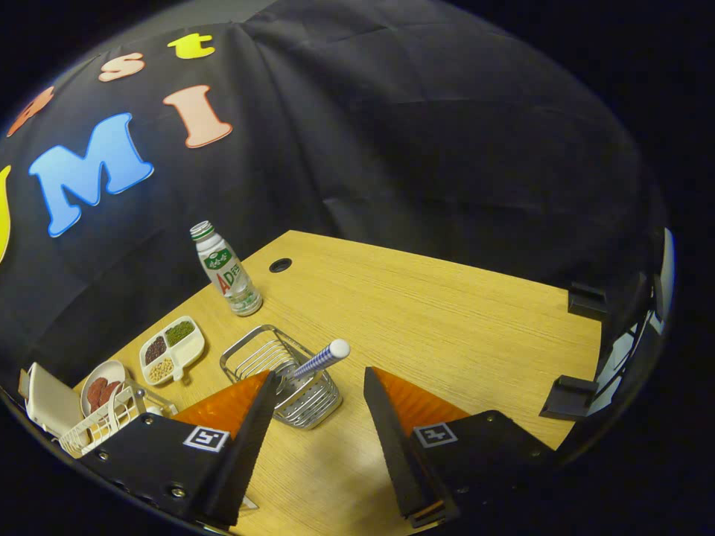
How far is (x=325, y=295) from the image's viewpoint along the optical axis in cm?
40.2

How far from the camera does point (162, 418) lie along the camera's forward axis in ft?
0.169

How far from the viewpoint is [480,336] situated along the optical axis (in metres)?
0.253

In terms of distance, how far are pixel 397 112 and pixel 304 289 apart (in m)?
0.653

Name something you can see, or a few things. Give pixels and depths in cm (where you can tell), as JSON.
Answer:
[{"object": "spoon", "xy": [322, 357]}, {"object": "table", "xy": [433, 313], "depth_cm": 30.9}, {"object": "bottle", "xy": [226, 269], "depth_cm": 33.1}, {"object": "divided dish", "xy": [174, 350], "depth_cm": 31.1}, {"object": "dish rack", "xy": [102, 424]}, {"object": "basket", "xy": [284, 376]}]

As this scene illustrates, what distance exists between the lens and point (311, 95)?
649 mm

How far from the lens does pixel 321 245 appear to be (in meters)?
0.603

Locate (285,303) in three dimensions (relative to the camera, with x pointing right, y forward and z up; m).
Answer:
(-0.124, 0.407, -0.071)

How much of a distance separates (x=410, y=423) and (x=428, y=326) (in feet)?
0.731

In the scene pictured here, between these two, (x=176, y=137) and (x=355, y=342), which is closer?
(x=355, y=342)

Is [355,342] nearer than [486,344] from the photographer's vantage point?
No

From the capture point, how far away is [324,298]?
0.395m

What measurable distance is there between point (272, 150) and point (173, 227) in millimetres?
477

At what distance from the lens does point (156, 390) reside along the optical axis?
0.246 metres

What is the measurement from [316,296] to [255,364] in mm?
166

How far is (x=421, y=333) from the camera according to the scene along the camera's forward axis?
283 mm

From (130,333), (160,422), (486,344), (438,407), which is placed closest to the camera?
(160,422)

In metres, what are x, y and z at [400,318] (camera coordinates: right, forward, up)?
(0.058, 0.315, -0.075)
